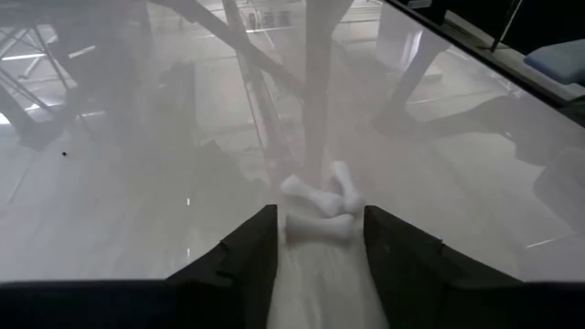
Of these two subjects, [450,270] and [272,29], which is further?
[272,29]

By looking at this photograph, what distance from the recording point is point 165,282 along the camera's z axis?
0.036m

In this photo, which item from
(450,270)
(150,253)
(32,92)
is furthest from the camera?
(32,92)

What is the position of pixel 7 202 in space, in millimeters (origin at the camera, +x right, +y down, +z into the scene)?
(-116, 14, 118)

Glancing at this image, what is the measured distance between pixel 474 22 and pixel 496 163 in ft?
9.044

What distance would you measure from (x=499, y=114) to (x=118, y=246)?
0.190 m

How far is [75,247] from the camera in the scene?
10.4 cm

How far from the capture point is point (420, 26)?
251 mm

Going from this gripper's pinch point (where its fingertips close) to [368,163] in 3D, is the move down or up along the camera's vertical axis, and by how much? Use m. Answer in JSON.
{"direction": "up", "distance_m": 0.021}

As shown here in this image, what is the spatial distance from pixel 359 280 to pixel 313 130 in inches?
3.10

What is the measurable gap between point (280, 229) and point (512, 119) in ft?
0.456

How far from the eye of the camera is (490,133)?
0.147m

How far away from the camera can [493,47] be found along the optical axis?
6.886 ft

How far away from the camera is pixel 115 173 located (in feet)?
0.425

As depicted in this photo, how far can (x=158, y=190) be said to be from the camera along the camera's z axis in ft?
0.401

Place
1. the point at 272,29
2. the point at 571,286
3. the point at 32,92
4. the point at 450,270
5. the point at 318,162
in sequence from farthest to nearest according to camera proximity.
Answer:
the point at 272,29 > the point at 32,92 > the point at 318,162 > the point at 450,270 > the point at 571,286

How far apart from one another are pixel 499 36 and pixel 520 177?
2576 millimetres

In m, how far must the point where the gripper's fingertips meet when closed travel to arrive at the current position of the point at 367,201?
0.021

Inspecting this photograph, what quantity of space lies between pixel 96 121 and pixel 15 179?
0.045 metres

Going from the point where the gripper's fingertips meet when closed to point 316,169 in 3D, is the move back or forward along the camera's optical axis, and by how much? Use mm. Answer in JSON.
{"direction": "forward", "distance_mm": 21}

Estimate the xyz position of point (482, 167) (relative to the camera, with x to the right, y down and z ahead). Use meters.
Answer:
(0.083, 0.000, 0.131)

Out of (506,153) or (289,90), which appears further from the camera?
(289,90)

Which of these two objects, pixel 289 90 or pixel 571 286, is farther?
pixel 289 90

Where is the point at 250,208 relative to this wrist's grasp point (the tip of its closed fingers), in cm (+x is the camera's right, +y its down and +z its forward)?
(-2.7, -0.3, 0.6)

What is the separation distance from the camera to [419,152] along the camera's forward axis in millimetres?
139

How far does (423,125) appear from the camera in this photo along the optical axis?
6.02 inches

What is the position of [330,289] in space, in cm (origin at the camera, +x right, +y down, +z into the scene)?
(1.1, 3.8, 9.3)
